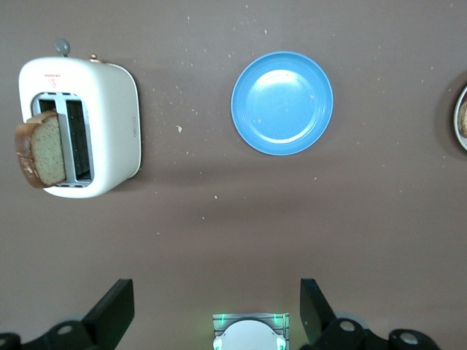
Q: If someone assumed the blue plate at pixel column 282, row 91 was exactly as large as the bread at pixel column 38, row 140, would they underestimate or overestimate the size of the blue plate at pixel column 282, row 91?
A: underestimate
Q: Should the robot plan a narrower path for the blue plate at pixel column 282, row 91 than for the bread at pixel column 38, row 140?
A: no
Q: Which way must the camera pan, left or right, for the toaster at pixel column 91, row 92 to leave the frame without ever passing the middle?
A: right
